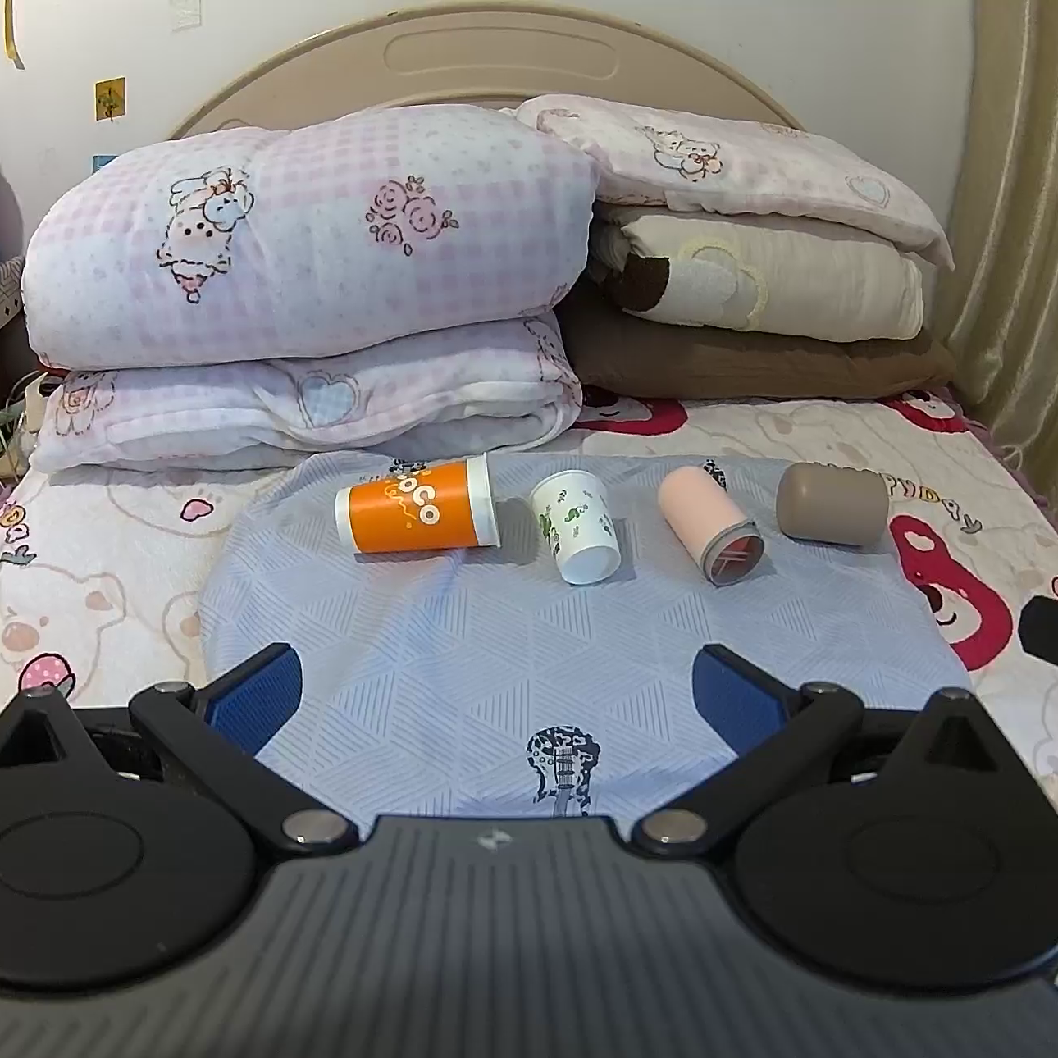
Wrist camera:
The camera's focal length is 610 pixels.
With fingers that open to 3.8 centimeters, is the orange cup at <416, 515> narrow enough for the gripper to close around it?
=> no
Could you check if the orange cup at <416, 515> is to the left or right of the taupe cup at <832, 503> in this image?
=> left
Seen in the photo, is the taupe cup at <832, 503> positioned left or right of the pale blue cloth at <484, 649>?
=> right
